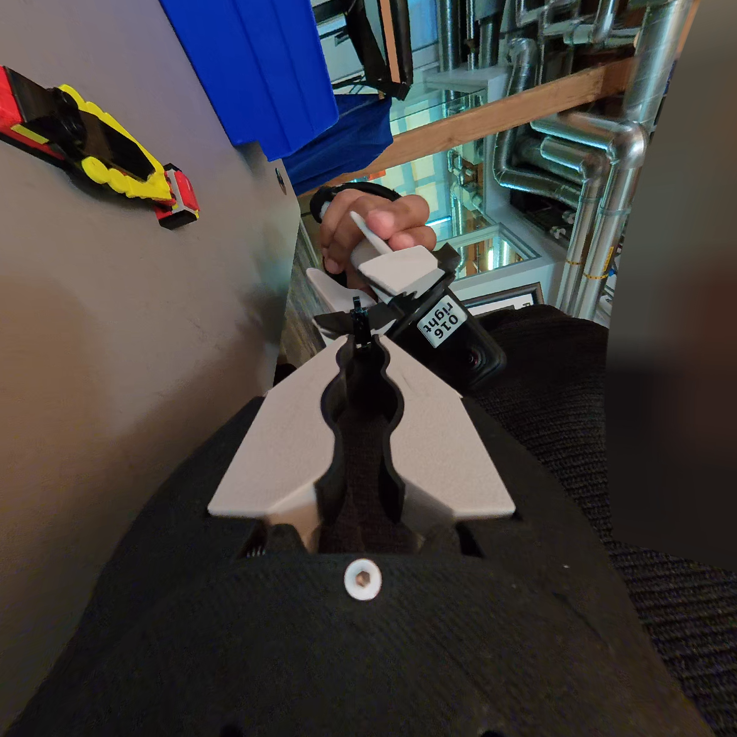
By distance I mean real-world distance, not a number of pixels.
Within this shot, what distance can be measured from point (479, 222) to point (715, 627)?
5608 millimetres

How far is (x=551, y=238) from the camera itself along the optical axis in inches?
127.72

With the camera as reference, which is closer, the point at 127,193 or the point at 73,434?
the point at 73,434

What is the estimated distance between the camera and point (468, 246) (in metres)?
4.37

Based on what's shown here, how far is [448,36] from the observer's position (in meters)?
4.61

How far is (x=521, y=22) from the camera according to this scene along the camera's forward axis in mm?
3056

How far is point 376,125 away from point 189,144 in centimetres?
182.2

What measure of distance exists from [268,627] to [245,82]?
352 millimetres

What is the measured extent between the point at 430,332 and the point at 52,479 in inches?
9.76

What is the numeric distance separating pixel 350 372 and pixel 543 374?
20.4 cm

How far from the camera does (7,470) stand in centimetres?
7.7

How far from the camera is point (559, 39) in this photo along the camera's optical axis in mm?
2942

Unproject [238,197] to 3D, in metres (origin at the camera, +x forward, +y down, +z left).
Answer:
(0.272, -0.151, 0.113)

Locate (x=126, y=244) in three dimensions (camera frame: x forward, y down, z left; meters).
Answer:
(0.133, -0.053, 0.103)

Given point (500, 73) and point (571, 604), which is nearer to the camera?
point (571, 604)

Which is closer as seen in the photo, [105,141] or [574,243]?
[105,141]

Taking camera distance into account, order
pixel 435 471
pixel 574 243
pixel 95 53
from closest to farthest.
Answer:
pixel 435 471
pixel 95 53
pixel 574 243

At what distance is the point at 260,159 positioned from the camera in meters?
0.37

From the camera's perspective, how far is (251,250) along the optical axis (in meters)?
0.27

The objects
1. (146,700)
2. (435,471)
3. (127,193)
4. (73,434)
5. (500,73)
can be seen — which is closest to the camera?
(146,700)

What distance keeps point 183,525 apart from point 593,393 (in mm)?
270

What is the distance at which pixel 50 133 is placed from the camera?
98 mm

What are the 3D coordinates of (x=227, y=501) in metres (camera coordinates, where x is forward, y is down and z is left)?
(0.066, 0.028, 0.030)
